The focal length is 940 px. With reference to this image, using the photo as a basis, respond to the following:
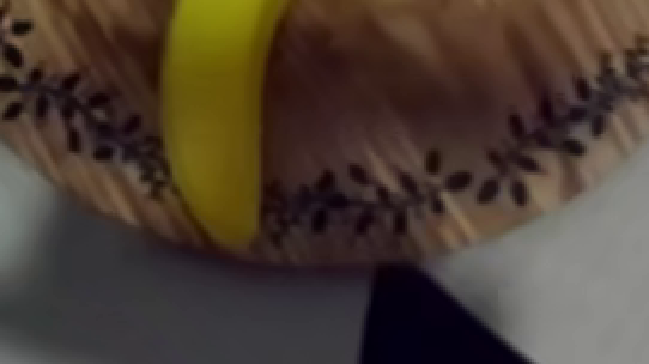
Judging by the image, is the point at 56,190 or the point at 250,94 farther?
the point at 56,190

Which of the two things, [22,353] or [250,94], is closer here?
[250,94]

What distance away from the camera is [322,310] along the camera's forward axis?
0.952ft

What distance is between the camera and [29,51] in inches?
11.22

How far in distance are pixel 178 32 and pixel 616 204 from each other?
14.9 cm

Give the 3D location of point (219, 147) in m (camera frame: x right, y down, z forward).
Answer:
(-0.030, -0.010, 0.260)

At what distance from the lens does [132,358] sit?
289mm

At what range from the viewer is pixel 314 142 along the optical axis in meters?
0.287

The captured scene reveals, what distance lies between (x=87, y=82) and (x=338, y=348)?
115 millimetres

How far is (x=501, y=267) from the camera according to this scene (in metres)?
0.291

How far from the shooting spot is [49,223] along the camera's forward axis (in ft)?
0.953

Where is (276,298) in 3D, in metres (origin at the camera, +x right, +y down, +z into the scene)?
(-0.015, 0.036, 0.290)

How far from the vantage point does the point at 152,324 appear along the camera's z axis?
0.949 ft

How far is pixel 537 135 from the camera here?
28.5 cm

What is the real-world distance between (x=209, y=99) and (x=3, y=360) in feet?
0.372

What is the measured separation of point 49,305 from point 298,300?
8.0cm

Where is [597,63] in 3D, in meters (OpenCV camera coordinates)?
(0.088, -0.036, 0.286)

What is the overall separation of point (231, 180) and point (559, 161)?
102mm

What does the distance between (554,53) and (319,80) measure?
0.075 m

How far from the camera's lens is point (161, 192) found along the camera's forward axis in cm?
28.0

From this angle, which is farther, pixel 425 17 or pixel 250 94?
pixel 425 17
